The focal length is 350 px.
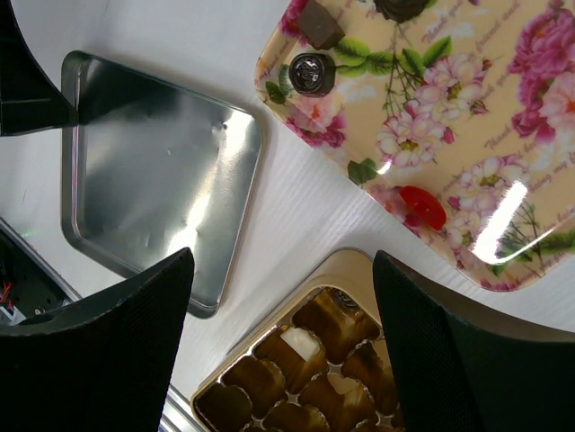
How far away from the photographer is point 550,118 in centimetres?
18.6

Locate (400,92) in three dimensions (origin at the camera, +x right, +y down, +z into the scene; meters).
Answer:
(0.067, -0.074, 0.209)

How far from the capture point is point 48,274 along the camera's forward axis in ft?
1.27

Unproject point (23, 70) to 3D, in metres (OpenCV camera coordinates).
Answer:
(-0.185, -0.101, 0.243)

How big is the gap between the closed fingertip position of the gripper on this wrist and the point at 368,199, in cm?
10.8

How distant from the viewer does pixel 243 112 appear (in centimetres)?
25.3

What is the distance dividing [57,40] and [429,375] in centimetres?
36.6

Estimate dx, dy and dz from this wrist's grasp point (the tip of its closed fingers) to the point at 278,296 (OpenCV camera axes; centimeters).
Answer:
(-0.5, 4.7, 13.5)

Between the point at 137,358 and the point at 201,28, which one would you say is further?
the point at 201,28

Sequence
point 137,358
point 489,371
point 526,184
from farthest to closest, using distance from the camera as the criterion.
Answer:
point 526,184
point 137,358
point 489,371

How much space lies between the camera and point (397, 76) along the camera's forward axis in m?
0.21

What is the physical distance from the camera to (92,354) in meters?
0.07

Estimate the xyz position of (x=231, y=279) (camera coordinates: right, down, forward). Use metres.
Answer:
(-0.049, 0.054, 0.298)

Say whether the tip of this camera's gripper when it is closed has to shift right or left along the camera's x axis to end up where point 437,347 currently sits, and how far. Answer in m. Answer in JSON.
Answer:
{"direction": "right", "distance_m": 0.039}

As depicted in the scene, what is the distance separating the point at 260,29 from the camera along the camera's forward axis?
0.23 m

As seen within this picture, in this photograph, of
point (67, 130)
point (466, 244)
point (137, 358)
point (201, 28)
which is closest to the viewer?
point (137, 358)

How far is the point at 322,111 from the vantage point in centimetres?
23.0

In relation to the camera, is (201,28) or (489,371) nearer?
(489,371)

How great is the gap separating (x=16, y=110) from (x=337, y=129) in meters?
0.23

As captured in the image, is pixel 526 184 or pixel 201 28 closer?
pixel 526 184

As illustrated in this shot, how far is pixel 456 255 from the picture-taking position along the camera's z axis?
21.5 centimetres

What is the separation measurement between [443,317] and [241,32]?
0.23m

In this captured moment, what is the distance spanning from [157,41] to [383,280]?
24.3cm

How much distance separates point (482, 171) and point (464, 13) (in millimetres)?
86

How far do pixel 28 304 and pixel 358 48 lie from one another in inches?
17.65

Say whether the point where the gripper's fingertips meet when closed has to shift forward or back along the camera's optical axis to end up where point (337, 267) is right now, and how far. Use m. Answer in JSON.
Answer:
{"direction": "forward", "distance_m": 0.073}

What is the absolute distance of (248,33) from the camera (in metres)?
0.24
